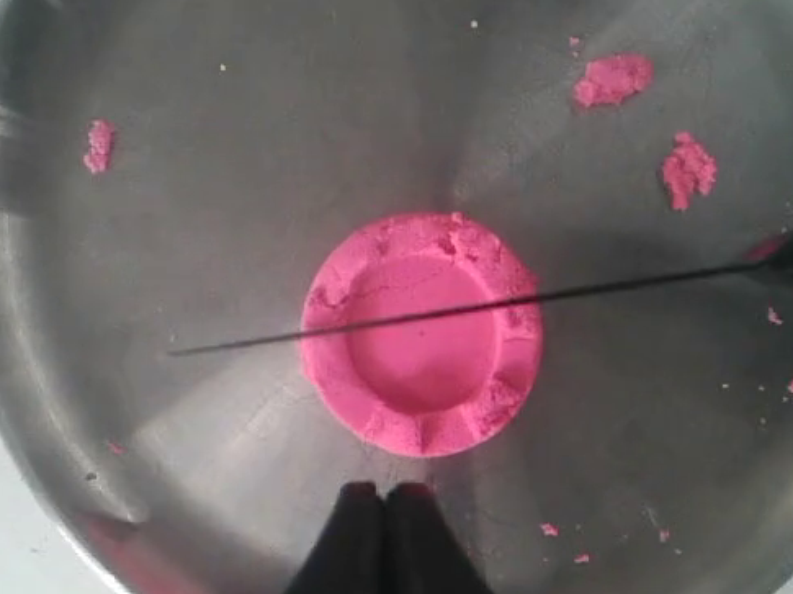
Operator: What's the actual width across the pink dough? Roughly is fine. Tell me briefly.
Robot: 6 cm wide.
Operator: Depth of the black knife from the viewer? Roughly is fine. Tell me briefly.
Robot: Roughly 20 cm.
